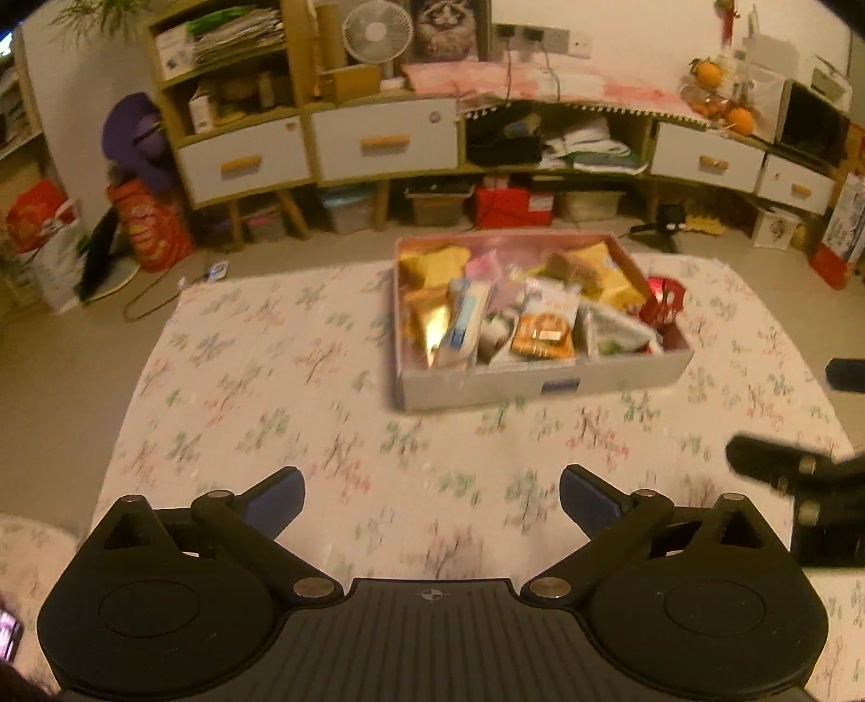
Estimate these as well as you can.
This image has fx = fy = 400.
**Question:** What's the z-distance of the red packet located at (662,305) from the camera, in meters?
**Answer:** 0.307

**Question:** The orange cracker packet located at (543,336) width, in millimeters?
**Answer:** 42

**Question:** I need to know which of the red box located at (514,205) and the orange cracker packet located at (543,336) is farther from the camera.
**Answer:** red box

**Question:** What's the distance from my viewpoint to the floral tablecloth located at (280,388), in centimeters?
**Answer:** 35.0

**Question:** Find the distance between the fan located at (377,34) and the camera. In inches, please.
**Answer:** 29.7

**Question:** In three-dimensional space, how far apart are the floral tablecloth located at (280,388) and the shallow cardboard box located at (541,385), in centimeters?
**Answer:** 22.7

